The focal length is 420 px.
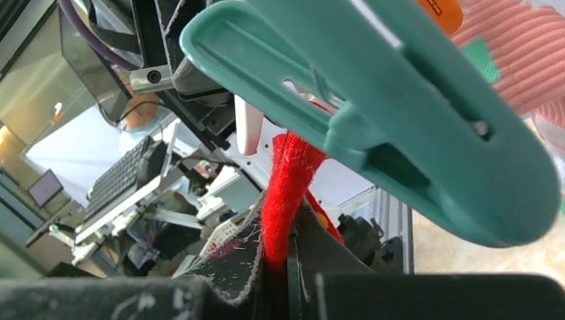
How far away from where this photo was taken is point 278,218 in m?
0.103

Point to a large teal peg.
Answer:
[371,88]

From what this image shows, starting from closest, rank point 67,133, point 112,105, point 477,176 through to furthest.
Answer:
point 477,176 < point 112,105 < point 67,133

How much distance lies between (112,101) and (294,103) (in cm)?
94.5

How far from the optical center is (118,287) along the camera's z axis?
0.034 metres

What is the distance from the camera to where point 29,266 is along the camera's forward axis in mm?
4810

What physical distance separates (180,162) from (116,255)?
2790 mm

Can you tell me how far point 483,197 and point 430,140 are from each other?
1.2 cm

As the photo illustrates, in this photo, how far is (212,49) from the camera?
0.079 metres

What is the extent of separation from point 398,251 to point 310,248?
2.167 feet

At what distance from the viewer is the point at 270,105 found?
0.080 m

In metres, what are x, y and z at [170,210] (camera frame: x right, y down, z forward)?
(-0.843, 0.378, 3.224)

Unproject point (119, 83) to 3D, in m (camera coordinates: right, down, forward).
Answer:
(-0.319, -0.151, 0.828)

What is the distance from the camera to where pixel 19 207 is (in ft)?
15.324

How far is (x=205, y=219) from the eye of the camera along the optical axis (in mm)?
1661

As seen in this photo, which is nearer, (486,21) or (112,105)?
(486,21)

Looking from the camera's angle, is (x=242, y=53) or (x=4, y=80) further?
(x=4, y=80)

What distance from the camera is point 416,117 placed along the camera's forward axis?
2.35 inches
